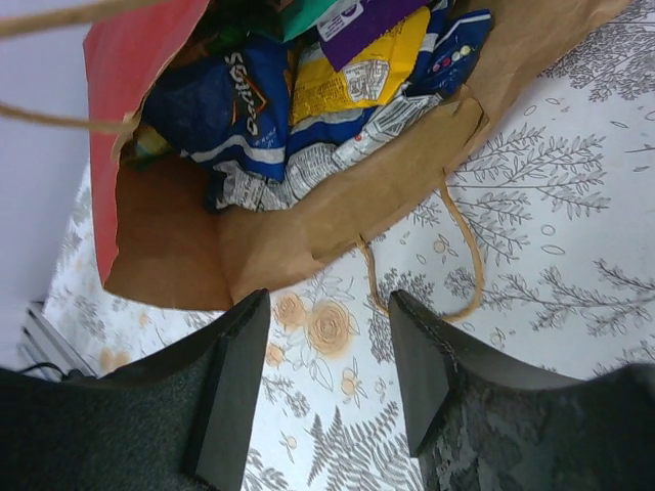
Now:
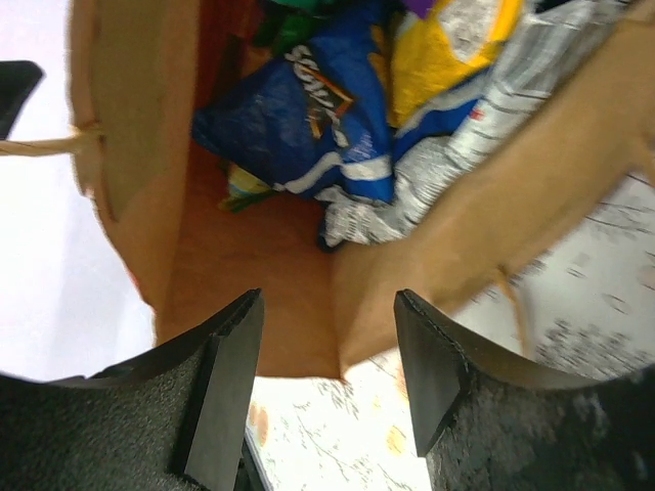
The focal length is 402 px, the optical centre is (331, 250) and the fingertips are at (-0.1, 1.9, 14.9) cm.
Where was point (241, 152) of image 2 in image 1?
[165, 124]
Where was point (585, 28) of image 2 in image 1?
[423, 107]
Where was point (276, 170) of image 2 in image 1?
[190, 142]
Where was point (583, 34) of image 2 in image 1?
[421, 109]
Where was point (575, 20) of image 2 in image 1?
[419, 104]
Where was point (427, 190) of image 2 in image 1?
[314, 178]
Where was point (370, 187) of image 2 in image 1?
[268, 168]
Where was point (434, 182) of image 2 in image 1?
[320, 174]
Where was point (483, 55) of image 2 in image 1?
[367, 102]
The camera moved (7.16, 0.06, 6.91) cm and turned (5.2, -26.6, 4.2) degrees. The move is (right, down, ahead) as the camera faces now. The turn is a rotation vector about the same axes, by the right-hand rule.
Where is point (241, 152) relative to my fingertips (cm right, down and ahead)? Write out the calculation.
Match in image 1: (165, 124)
Lens distortion: small
Corrected for the turn = (165, 124) rotated by (-5.2, 26.6, -4.2) degrees = (355, 176)
Disparity in x = 355 − 241 = 114 px
Pixels from centre = 355 − 331 = 24 px
Depth = (focal length × move right − pixels from centre × move ahead) / disparity = (402 × 7.16 − 24 × 6.91) / 114 = (2878.32 − 165.84) / 114 = 2712.48 / 114 = 23.8 cm
Right of the camera = (x − centre x) × depth / focal length = (241 − 331) × 23.8 / 402 = -5.3 cm
Down from the camera = (y − centre y) × depth / focal length = (152 − 250) × 23.8 / 402 = -5.8 cm
From the fingertips = (right, down, depth) − fingertips = (-5.3, -5.8, 23.8) − (-0.1, 1.9, 14.9) = (-5.2, -7.7, 8.9) cm
Between the fingers? no
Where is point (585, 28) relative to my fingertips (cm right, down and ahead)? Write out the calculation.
Match in image 1: (423, 107)
Lens distortion: small
Corrected for the turn = (423, 107) rotated by (-5.2, 26.6, -4.2) degrees = (641, 102)
Disparity in y = 102 − 28 = 74 px
Pixels from centre = 102 − 250 = -148 px
Depth = (focal length × move down − pixels from centre × move ahead) / disparity = (402 × 0.06 − (-148) × 6.91) / 74 = (24.12 − (-1022.68)) / 74 = 1046.8 / 74 = 14.1 cm
Right of the camera ≈ 9.1 cm
Down from the camera ≈ -7.9 cm
From the fingertips = (right, down, depth) − fingertips = (9.1, -7.9, 14.1) − (-0.1, 1.9, 14.9) = (9.2, -9.8, -0.8) cm
Between the fingers? no
